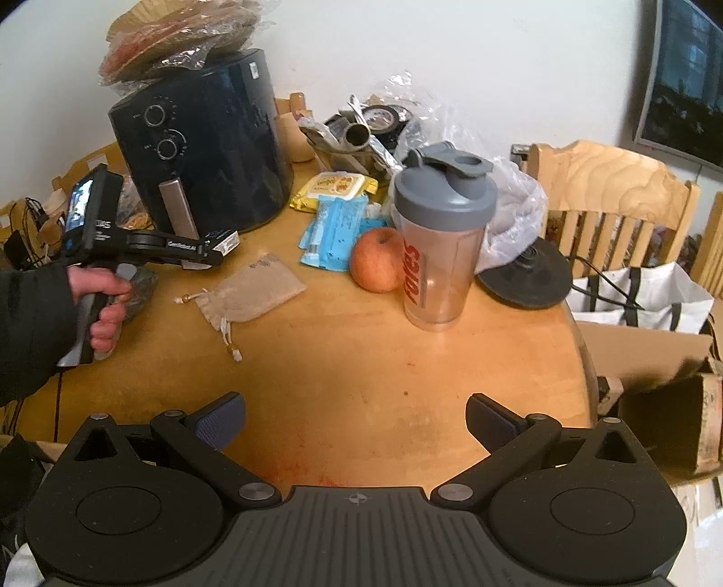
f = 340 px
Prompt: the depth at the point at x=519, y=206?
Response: Roughly 37.4 centimeters.

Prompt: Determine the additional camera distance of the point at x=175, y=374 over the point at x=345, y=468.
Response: Roughly 7.5 centimeters.

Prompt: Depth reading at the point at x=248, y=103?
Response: Roughly 37.9 centimeters.

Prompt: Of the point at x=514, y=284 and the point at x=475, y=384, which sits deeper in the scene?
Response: The point at x=514, y=284.

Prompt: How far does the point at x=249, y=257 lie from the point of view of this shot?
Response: Roughly 47.2 centimeters.

